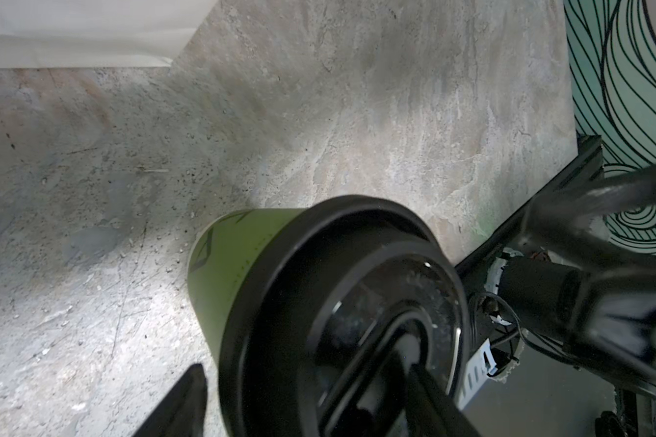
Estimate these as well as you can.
Please say if the black lid at (350, 308) is on the left or right of the tool.
Answer:
Right
